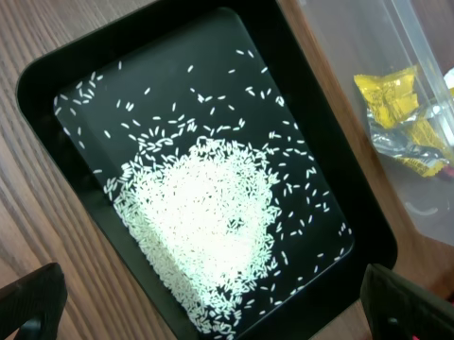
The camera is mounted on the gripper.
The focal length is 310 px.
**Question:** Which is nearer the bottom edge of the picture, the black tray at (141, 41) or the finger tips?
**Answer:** the finger tips

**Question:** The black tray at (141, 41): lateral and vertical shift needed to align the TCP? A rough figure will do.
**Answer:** 2 in to the left / 2 in up

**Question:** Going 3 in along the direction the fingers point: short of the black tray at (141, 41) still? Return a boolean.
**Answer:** true

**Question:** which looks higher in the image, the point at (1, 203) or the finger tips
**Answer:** the point at (1, 203)

